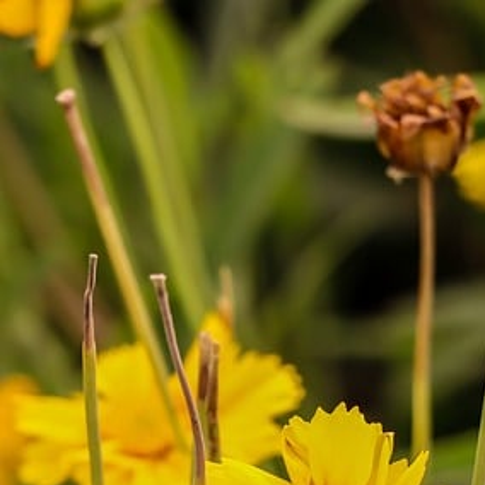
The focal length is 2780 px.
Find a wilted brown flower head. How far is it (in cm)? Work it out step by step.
Pixel: (422, 120)
Edge pixels: (378, 142), (477, 96)
Apparent size = sqrt((477 - 378)^2 + (142 - 96)^2) = 109 px
Actual size: about 2.1 cm
Distance = focal length * actual size / apparent size = 2780 * 2.1 / 109 = 53.6 cm
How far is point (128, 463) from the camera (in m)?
0.529
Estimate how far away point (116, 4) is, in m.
0.603
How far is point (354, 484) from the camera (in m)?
0.449
